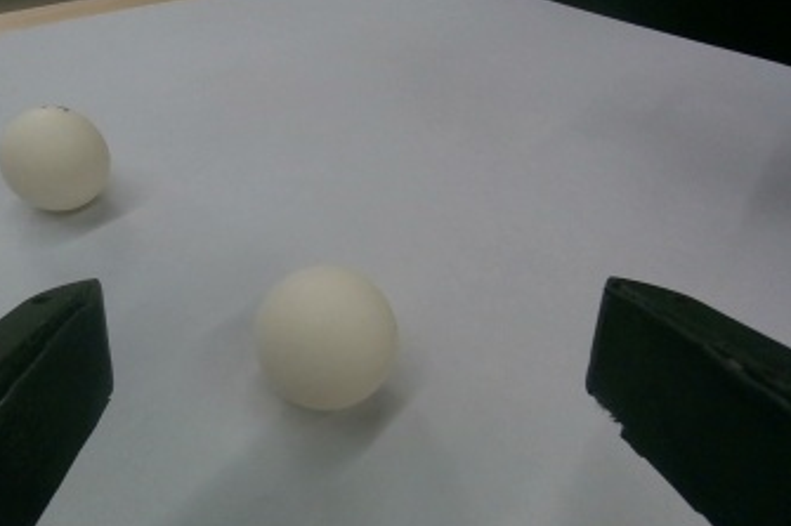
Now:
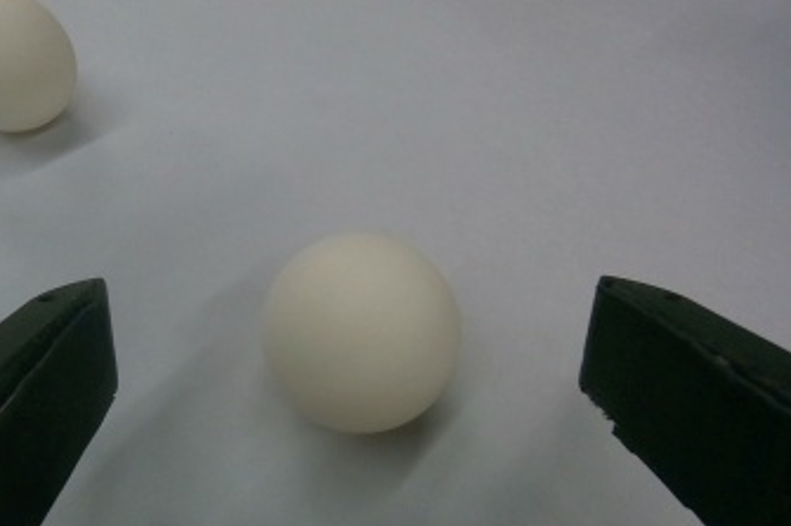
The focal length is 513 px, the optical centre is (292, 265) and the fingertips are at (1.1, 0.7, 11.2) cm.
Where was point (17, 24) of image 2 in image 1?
[67, 131]
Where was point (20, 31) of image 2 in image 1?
[69, 136]
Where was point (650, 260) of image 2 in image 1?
[559, 292]
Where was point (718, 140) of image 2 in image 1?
[617, 201]
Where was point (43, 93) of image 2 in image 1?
[83, 180]
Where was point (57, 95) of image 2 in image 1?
[94, 182]
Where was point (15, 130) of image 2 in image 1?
[60, 210]
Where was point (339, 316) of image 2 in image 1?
[304, 318]
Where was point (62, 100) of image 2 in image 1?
[97, 186]
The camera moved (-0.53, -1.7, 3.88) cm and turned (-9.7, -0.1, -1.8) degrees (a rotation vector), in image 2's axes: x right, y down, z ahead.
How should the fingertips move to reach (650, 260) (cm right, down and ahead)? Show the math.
Match in image 1: (559, 292)
Lens distortion: small
Corrected for the turn = (559, 292) rotated by (9.7, 0.1, 1.8) degrees = (562, 213)
Disparity in x = 562 - 650 = -88 px
Pixels from centre = 562 - 292 = 270 px
Depth = (focal length * move right - pixels from centre * move ahead) / disparity = (513 * (-0.53) - 270 * 3.88) / (-88) = (-271.89 - 1047.6) / (-88) = -1319.49 / (-88) = 15.0 cm
Right of the camera = (x - centre x) * depth / focal length = (650 - 292) * 15.0 / 513 = 10.5 cm
Down from the camera = (y - centre y) * depth / focal length = (260 - 265) * 15.0 / 513 = -0.1 cm
Offset = (right, down, depth) - fingertips = (10.5, -0.1, 15.0) - (1.1, 0.7, 11.2) = (9.4, -0.8, 3.8) cm
Between the fingers? no
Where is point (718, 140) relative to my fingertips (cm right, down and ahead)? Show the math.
Match in image 1: (617, 201)
Lens distortion: small
Corrected for the turn = (617, 201) rotated by (9.7, 0.1, 1.8) degrees = (633, 121)
Disparity in x = 633 - 718 = -85 px
Pixels from centre = 633 - 292 = 341 px
Depth = (focal length * move right - pixels from centre * move ahead) / disparity = (513 * (-0.53) - 341 * 3.88) / (-85) = (-271.89 - 1323.08) / (-85) = -1594.97 / (-85) = 18.8 cm
Right of the camera ≈ 15.8 cm
Down from the camera ≈ -4.6 cm
Offset = (right, down, depth) - fingertips = (15.8, -4.6, 18.8) - (1.1, 0.7, 11.2) = (14.7, -5.3, 7.6) cm
Between the fingers? no
